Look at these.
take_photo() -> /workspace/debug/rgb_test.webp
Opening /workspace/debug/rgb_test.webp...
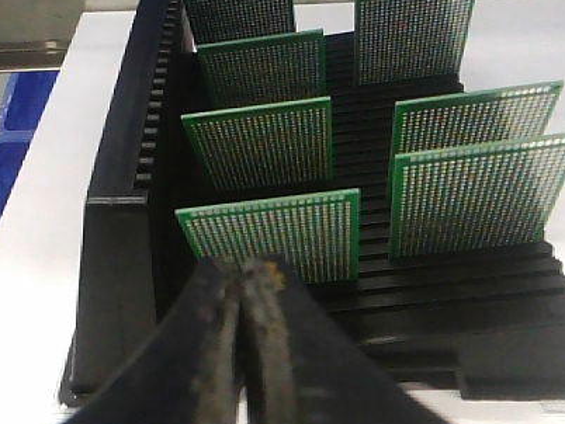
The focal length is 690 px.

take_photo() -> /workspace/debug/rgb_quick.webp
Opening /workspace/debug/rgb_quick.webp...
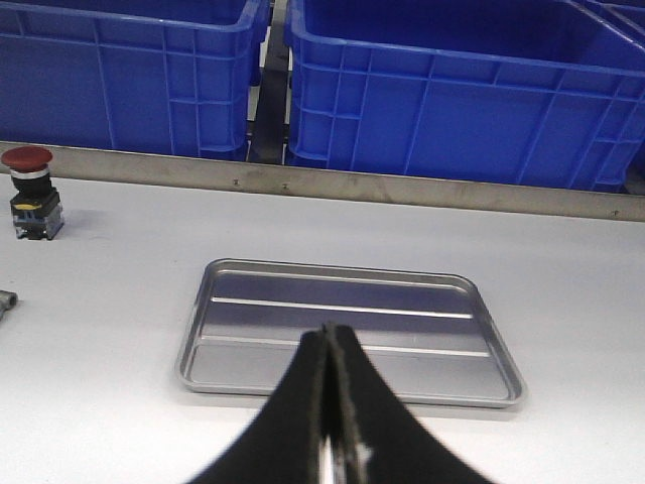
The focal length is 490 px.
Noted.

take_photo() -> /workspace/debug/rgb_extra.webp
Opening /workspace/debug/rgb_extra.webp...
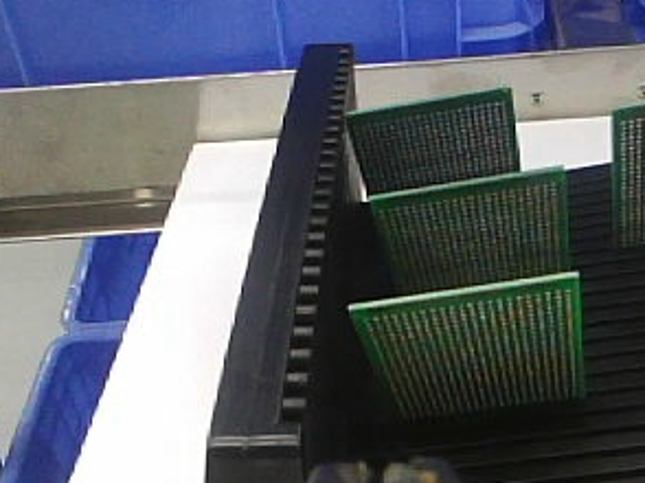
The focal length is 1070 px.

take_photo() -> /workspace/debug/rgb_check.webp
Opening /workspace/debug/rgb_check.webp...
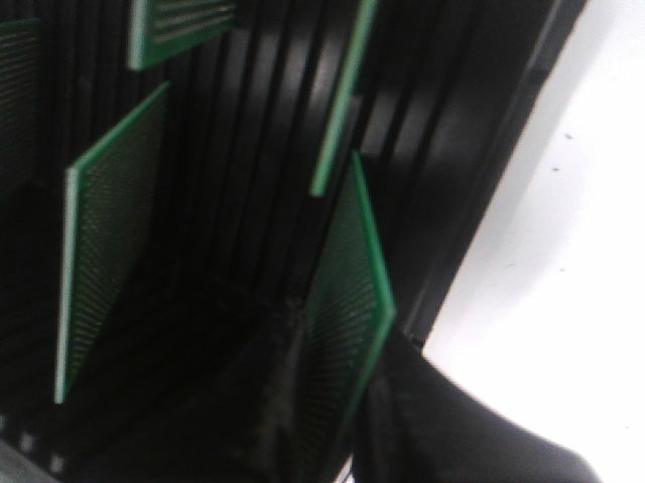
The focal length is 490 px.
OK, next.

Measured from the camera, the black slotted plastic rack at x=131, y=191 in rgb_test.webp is 9.0 inches away.
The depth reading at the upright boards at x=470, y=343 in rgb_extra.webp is 11.7 inches.
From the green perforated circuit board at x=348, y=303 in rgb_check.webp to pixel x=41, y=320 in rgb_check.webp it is 4.0 inches.
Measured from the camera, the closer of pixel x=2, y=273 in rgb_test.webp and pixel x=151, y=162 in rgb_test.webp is pixel x=151, y=162 in rgb_test.webp.
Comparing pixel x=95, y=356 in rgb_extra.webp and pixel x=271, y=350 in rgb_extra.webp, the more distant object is pixel x=95, y=356 in rgb_extra.webp.
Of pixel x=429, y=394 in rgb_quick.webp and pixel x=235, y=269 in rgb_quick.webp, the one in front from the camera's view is pixel x=429, y=394 in rgb_quick.webp.
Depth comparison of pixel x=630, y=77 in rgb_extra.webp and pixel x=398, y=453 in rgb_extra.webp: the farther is pixel x=630, y=77 in rgb_extra.webp.
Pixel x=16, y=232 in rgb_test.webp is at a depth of 13.8 inches.
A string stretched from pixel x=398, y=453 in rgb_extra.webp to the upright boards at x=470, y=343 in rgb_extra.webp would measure 2.0 inches.
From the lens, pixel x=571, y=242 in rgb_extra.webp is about 16.1 inches away.
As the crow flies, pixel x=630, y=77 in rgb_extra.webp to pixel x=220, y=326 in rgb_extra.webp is 10.7 inches.
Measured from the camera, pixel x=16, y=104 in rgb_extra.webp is 23.6 inches away.
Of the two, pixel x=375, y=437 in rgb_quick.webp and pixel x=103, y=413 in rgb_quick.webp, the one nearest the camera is pixel x=375, y=437 in rgb_quick.webp.
